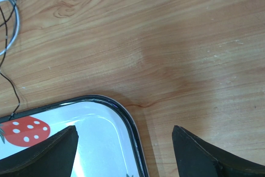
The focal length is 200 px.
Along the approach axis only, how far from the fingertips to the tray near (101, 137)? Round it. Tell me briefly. The along-axis distance from the fingertips to the tray near (101, 137) works out to 1 inch.
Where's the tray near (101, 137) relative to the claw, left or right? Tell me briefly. The lateral correction needed for the tray near (101, 137) is to the left.
